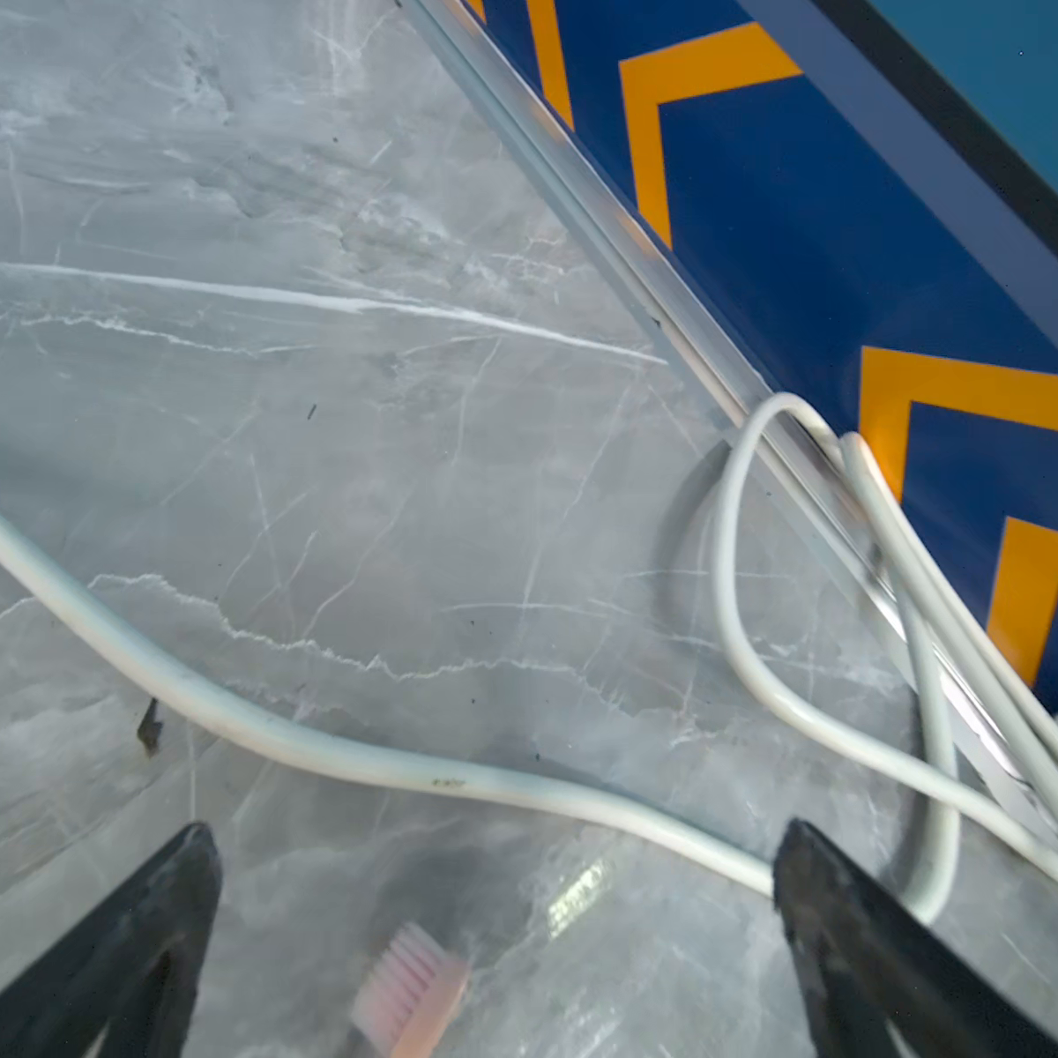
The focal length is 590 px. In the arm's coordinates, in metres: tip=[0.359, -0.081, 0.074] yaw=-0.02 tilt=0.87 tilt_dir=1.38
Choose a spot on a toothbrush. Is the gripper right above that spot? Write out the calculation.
Toothbrush: pixel (419, 979)
Where the gripper would land: (451, 826)
Gap right in the picture ≈ -0.006 m
Gap up in the picture ≈ -0.029 m
Picture right, in the arm's axes = (cos(yaw), sin(yaw)) = (cos(-0.02), sin(-0.02)) = (1.000, -0.020)
Picture up, in the arm's axes = (-sin(yaw), cos(yaw)) = (0.020, 1.000)
Move = gap right × picture right + gap up × picture up = -0.006 × (1.000, -0.020) + (-0.029) × (0.020, 1.000) = (-0.007, -0.029) m
Target = tip + move = (0.359, -0.081) + (-0.007, -0.029) = (0.352, -0.110) m
Length of the move = √((-0.007)² + (-0.029)²) = 0.030 m
Lined up (within 0.02 m)? 0.030 ≥ 0.02, so no
